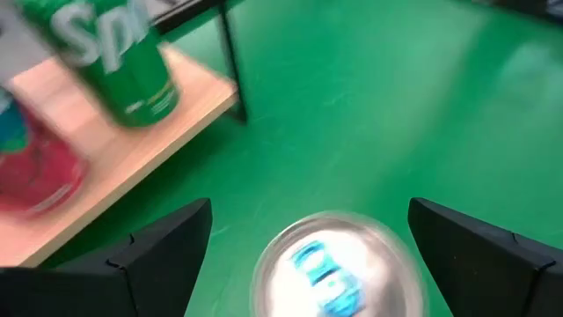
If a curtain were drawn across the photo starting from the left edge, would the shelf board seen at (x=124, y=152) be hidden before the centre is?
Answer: yes
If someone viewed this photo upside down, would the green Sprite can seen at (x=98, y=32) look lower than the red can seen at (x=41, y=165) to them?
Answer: yes
